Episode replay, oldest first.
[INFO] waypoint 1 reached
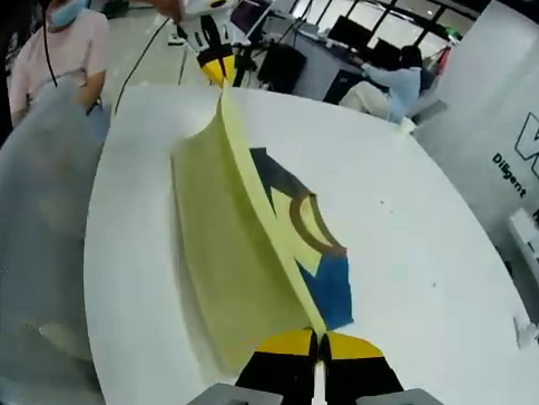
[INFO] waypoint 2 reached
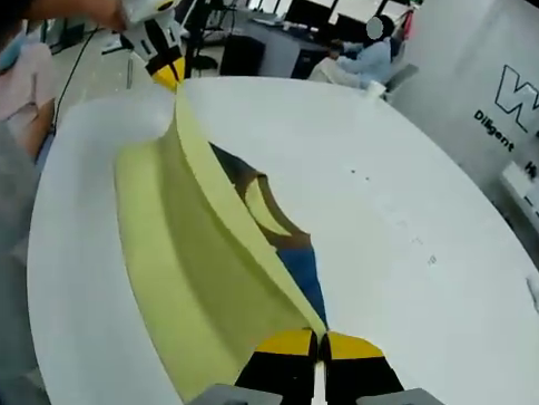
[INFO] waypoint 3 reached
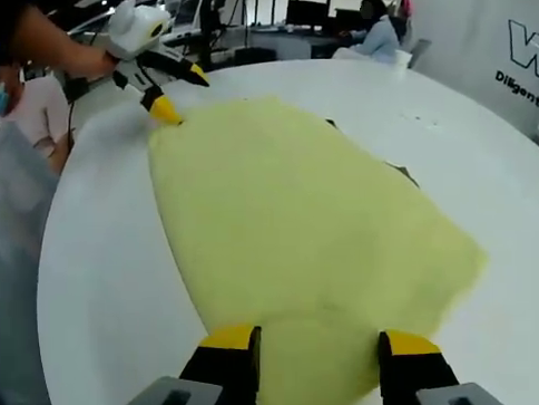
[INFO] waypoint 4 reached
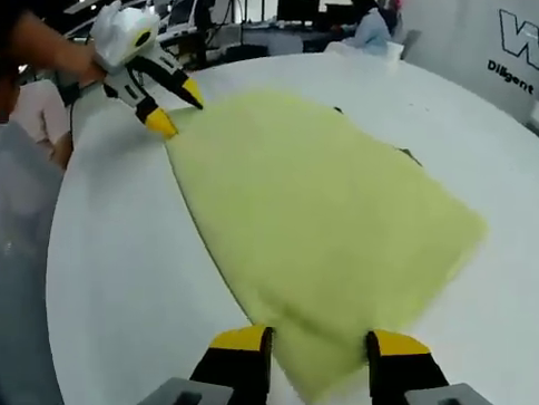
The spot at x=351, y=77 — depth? 45.9 cm
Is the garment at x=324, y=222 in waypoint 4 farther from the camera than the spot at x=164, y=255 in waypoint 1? no
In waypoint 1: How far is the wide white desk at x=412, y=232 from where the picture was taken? 47.5 cm
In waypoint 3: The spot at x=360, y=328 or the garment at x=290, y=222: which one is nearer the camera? the spot at x=360, y=328
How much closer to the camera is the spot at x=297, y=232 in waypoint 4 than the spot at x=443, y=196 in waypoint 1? 51.7 cm
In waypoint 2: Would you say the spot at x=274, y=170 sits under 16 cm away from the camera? no
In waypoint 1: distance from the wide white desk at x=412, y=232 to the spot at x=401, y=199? 11.0 cm
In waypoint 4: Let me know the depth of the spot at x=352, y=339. 10.8 cm
